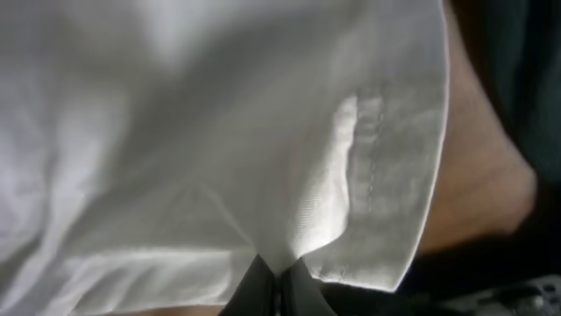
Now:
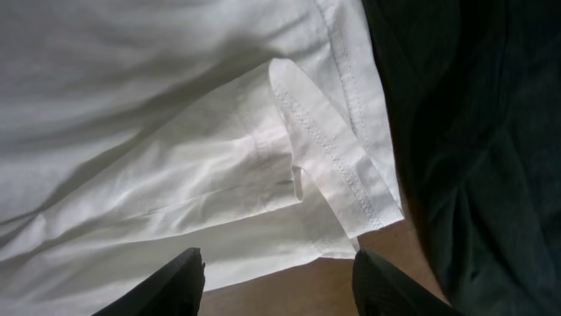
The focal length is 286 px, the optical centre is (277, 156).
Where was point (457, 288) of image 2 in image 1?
[530, 120]
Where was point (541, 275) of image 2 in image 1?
out of view
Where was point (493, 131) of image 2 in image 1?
out of view
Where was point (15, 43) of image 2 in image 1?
out of view
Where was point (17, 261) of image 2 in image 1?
out of view
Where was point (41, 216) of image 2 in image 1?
out of view
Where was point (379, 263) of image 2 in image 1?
on the gripper
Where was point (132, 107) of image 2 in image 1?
out of view
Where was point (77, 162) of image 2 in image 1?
out of view
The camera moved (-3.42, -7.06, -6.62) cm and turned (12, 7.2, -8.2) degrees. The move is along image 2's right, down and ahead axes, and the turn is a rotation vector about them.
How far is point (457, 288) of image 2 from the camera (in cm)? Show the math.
Match in image 1: (530, 120)
Lens distortion: small
Without the rotation = (530, 120) rotated by (-12, -7.2, 8.2) degrees = (472, 212)
Shift in y = 212 - 288 = -76 px
Pixels from centre = 212 - 156 = 56 px
Depth = (focal length * move down - pixels from centre * move ahead) / shift = (286 * (-7.06) - 56 * (-6.62)) / (-76) = (-2019.16 - (-370.72)) / (-76) = -1648.44 / (-76) = 21.7 cm
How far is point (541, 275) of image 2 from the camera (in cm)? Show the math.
Match in image 1: out of view, so can't triangulate
Estimated depth: about 19.7 cm
